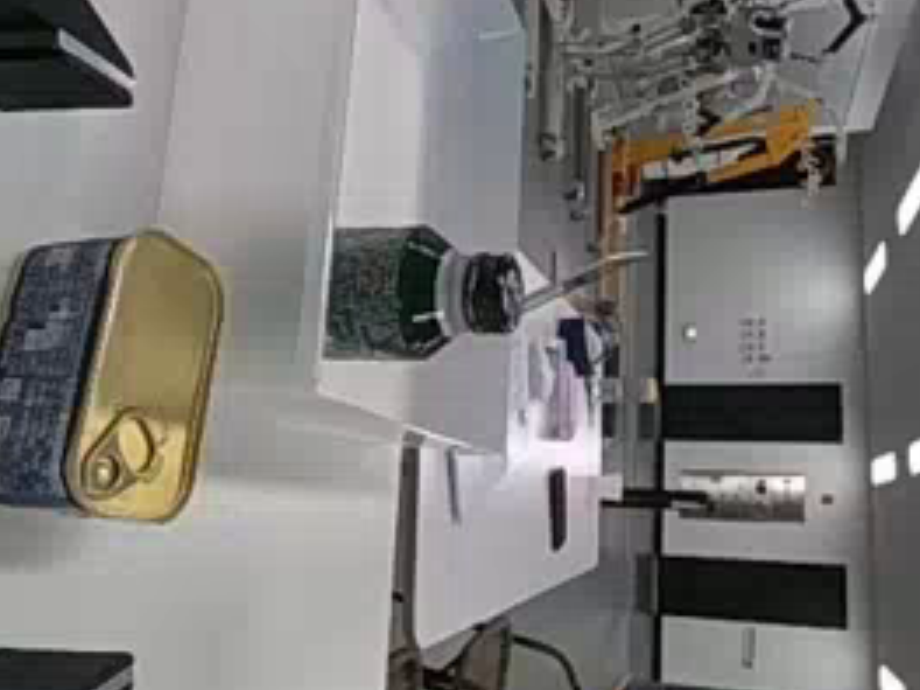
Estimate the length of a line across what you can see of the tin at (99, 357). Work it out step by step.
Real span: about 9.1 cm
Endpoints: (75, 510), (119, 240)
Span in pixels = sqrt((119 - 75)^2 + (510 - 240)^2) = 274 px
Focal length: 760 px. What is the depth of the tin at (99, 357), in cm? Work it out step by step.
Distance = focal length * real span / span in pixels = 760 * 9.1 / 274 = 25.2 cm
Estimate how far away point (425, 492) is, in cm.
88.4
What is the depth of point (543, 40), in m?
4.038
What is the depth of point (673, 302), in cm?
756.4
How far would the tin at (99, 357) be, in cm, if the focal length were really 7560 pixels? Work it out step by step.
Distance = focal length * real span / span in pixels = 7560 * 9.1 / 274 = 251.1 cm
